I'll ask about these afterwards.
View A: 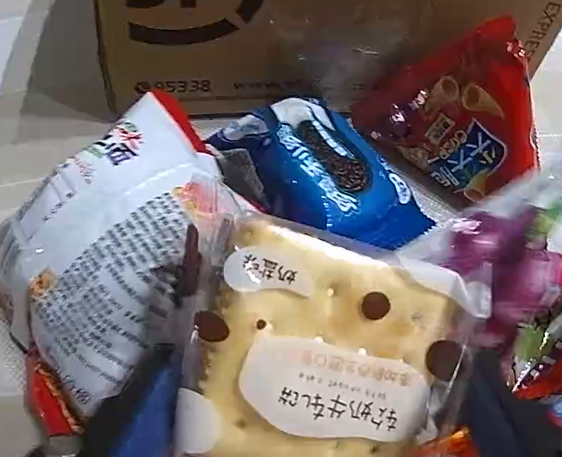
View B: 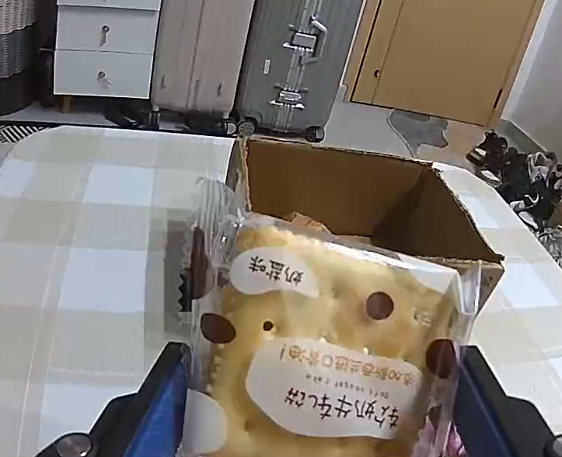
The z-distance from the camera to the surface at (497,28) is 2631 mm.
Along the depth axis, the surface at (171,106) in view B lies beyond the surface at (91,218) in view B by 1279 mm.
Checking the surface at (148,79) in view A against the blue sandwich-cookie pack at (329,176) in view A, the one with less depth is the blue sandwich-cookie pack at (329,176) in view A.
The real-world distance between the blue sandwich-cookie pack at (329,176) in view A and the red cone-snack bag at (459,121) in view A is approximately 54 mm.
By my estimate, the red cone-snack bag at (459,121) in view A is 154 mm from the camera.
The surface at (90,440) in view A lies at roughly 75 mm from the camera.
